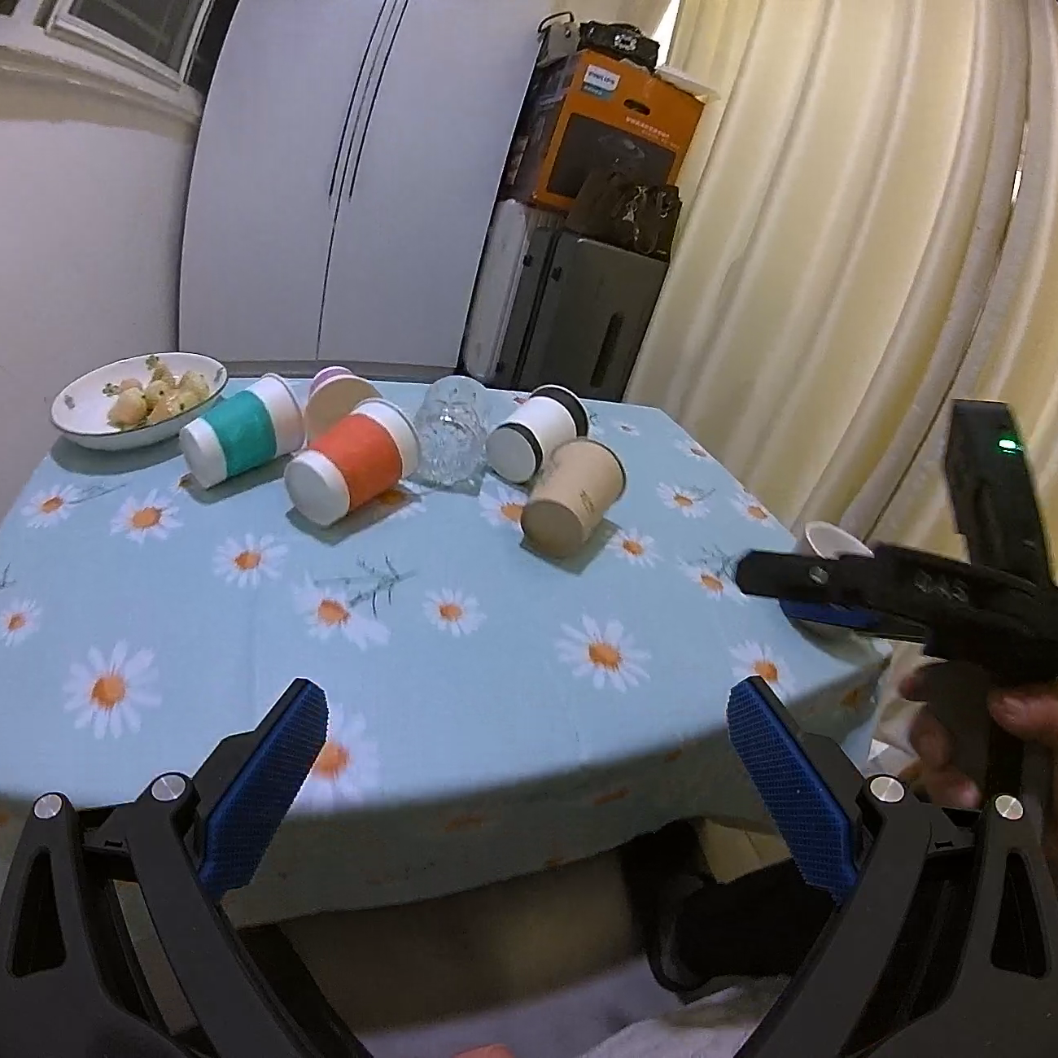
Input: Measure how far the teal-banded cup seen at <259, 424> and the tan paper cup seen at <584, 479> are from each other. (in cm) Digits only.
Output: 26
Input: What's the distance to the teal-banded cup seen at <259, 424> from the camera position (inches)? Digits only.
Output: 14
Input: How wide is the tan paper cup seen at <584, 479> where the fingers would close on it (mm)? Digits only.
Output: 55
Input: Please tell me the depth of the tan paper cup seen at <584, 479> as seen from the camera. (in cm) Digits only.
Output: 38
